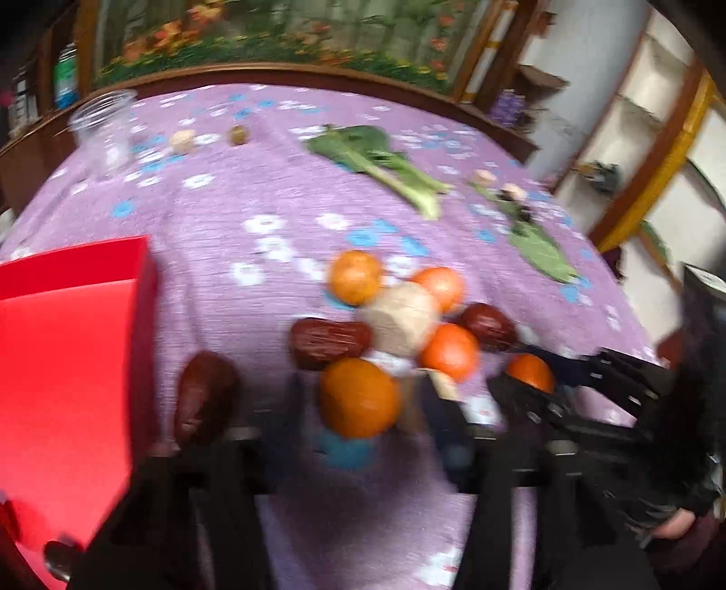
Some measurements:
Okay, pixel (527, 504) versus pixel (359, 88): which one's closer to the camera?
pixel (527, 504)
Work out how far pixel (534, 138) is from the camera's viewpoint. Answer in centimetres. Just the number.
124.5
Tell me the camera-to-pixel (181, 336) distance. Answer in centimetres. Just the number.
12.3
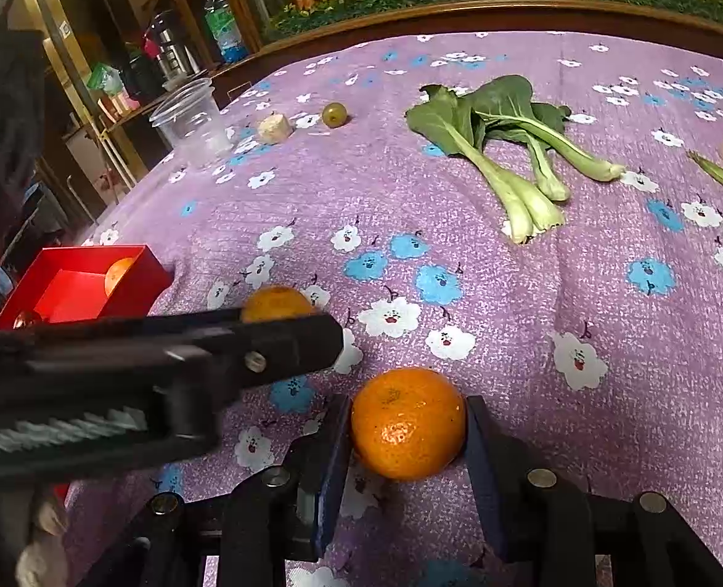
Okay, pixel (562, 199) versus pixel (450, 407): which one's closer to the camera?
pixel (450, 407)
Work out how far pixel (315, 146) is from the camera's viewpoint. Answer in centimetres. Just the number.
30.3
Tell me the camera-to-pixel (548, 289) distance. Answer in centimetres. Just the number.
13.7
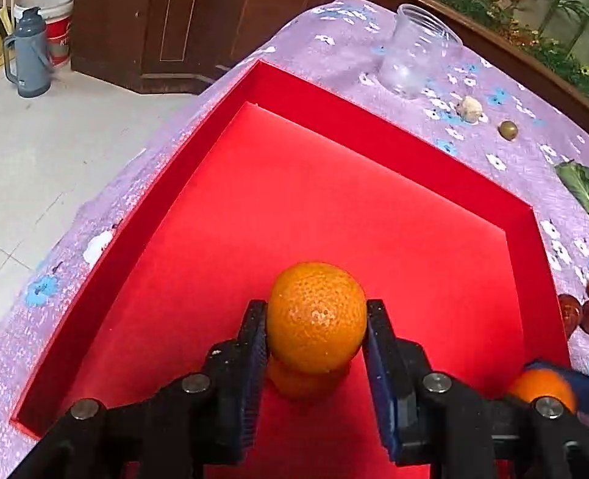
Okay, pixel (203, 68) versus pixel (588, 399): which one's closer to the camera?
pixel (588, 399)
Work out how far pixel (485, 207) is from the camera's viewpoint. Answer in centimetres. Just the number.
26.0
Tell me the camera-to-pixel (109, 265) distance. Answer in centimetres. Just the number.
12.0
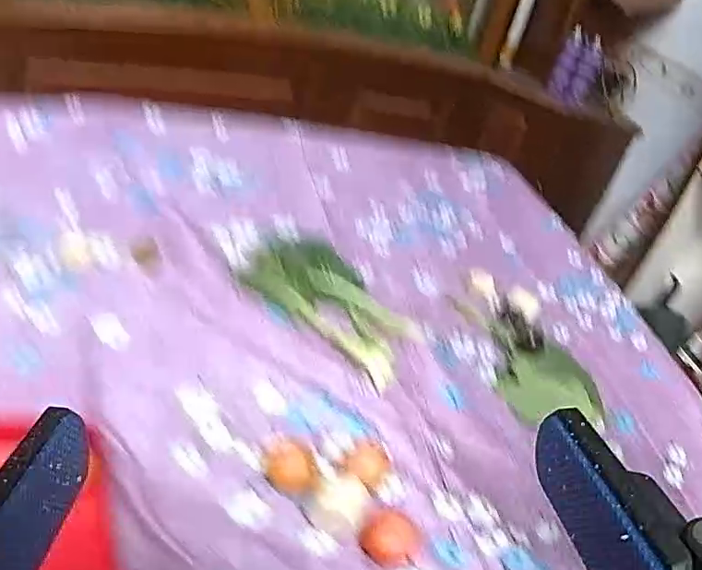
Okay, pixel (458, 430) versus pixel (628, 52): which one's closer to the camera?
pixel (458, 430)
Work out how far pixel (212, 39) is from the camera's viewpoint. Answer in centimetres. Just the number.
122.3
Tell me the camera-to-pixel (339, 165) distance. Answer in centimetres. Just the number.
72.8
